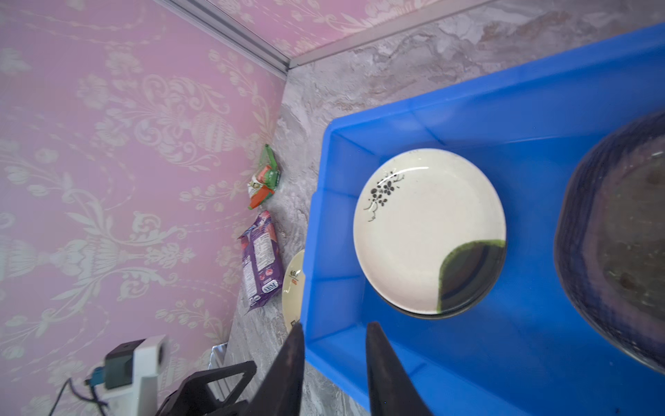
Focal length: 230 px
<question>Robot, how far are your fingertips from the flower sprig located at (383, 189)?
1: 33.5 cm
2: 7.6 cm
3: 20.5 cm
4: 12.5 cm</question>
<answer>3: 20.5 cm</answer>
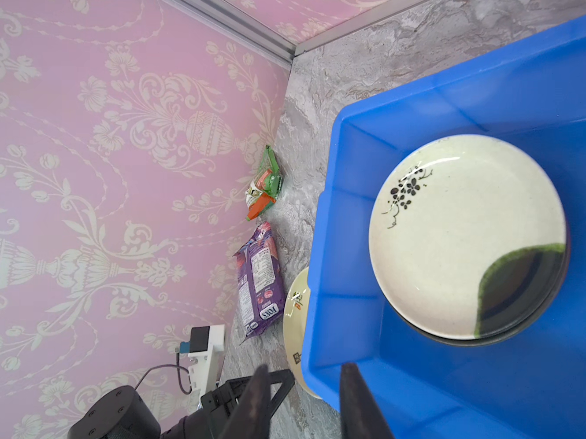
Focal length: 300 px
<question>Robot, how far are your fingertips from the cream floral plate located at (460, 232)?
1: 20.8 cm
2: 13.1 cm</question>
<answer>1: 20.8 cm</answer>
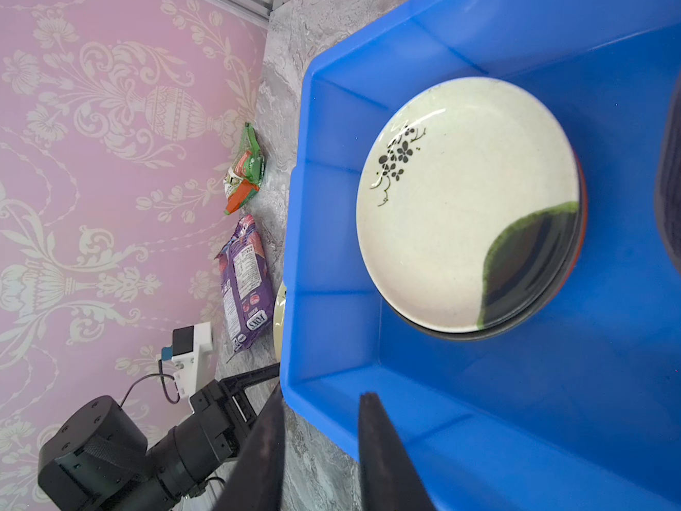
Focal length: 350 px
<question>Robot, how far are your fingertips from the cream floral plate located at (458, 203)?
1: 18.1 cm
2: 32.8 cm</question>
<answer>1: 18.1 cm</answer>
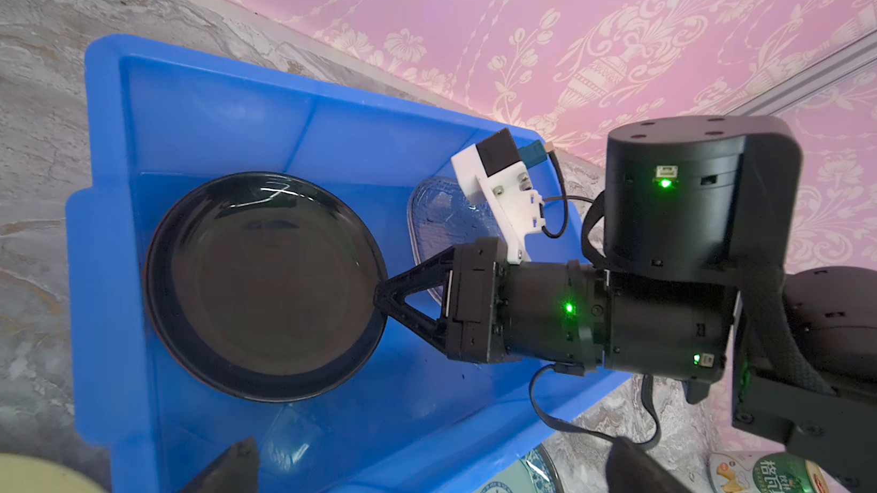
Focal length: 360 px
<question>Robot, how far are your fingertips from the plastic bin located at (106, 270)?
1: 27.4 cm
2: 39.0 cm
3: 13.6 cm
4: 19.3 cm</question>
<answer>3: 13.6 cm</answer>
